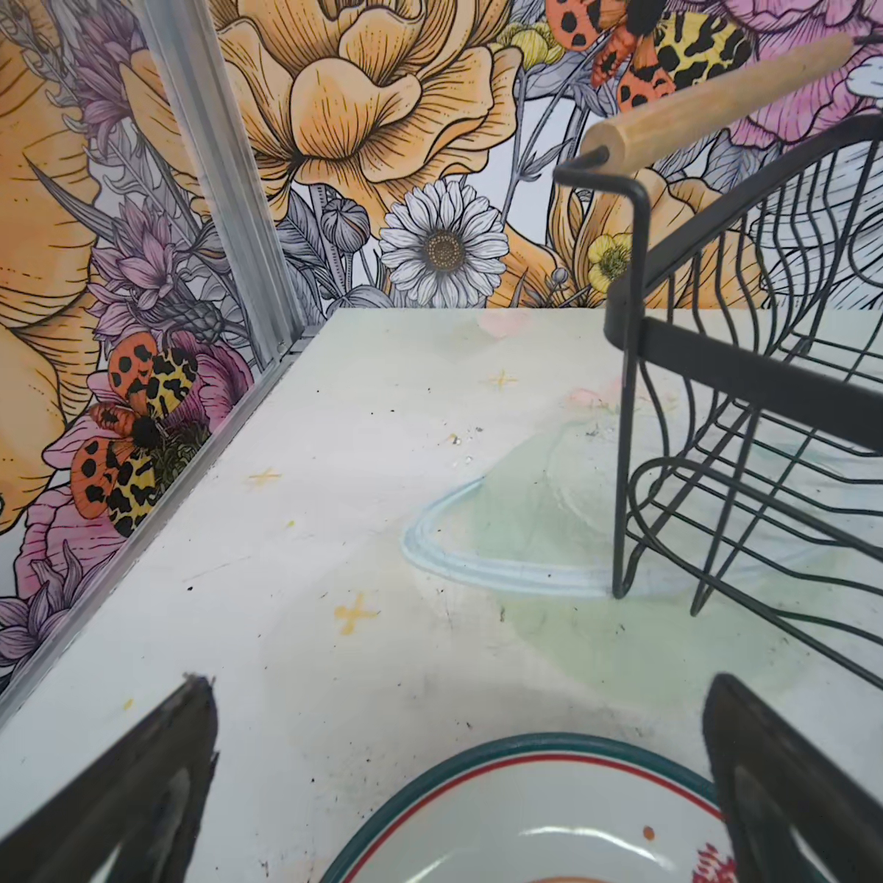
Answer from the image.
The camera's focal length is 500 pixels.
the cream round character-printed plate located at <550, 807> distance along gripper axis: 0.032 m.
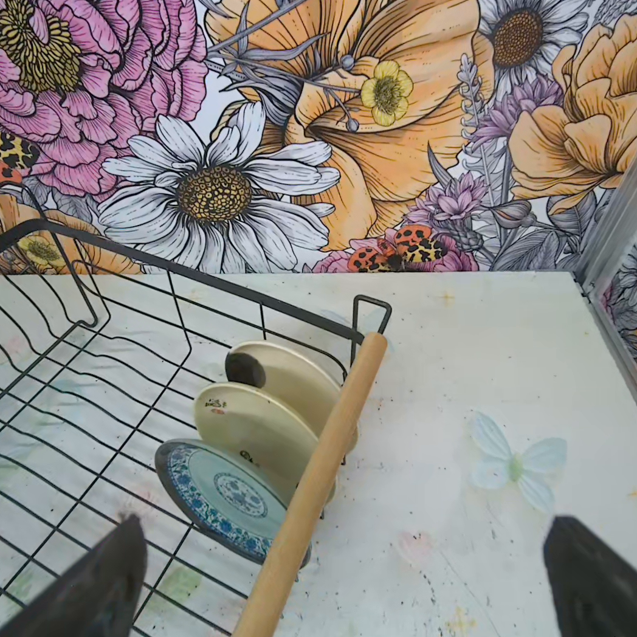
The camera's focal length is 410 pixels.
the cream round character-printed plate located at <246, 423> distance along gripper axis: 0.220 m.
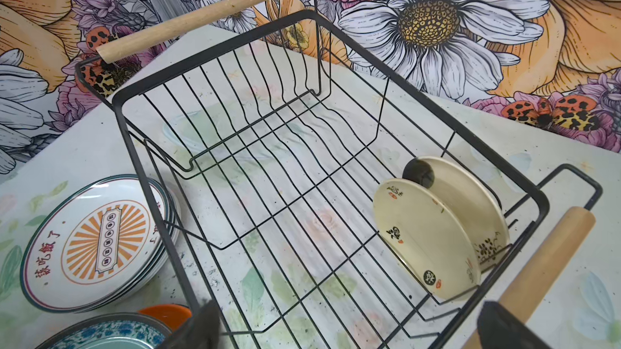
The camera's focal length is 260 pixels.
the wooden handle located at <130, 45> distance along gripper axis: 0.287 m.
